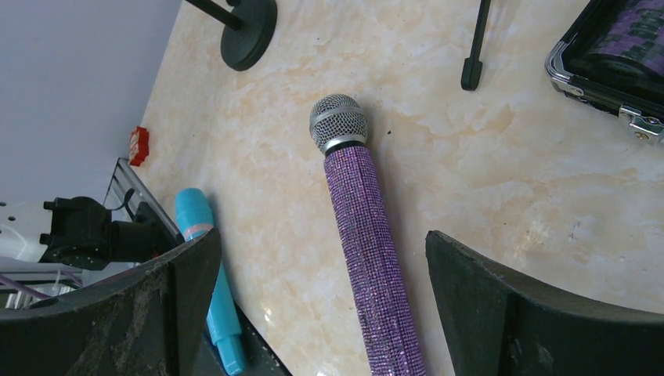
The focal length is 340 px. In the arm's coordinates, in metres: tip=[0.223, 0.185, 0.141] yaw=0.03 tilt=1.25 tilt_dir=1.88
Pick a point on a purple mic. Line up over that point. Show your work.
Purple mic: at (337, 121)
Where the gripper would land: (441, 256)
Offset right in the picture ≈ -0.057 m
Offset up in the picture ≈ 0.107 m
Picture right, in the arm's axes = (cos(yaw), sin(yaw)) = (cos(0.03), sin(0.03)) = (1.000, 0.030)
Picture up, in the arm's axes = (-sin(yaw), cos(yaw)) = (-0.030, 1.000)
Move = offset right * picture right + offset up * picture up = -0.057 * (1.000, 0.030) + 0.107 * (-0.030, 1.000) = (-0.060, 0.105) m
Goal = tip + move = (0.223, 0.185) + (-0.060, 0.105) = (0.163, 0.290) m
Length of the move = sqrt((-0.060)^2 + 0.105^2) = 0.121 m
Lined up before moving (within 0.02 m)? 0.121 >= 0.02, so no
